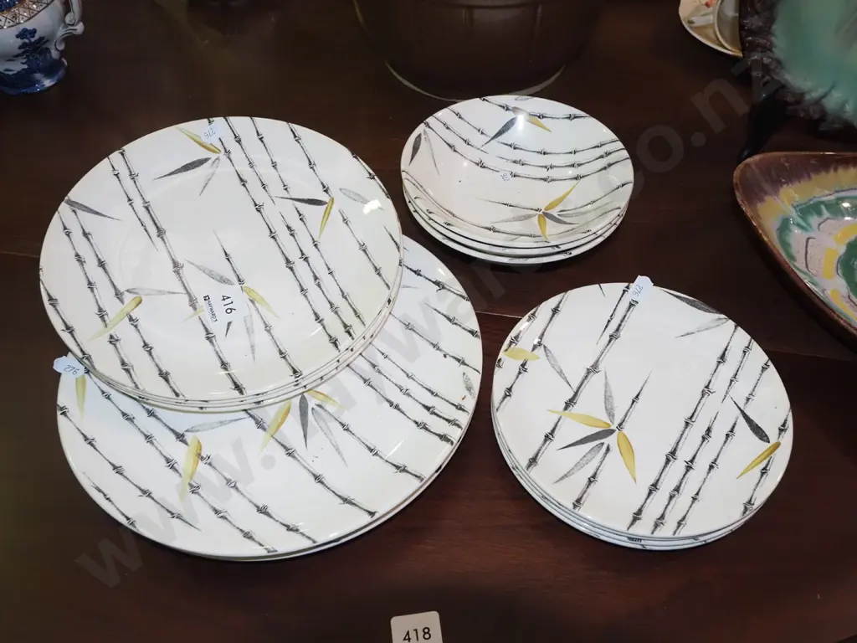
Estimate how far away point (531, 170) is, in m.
0.528
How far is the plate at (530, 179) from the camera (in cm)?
54.8
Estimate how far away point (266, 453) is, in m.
0.459
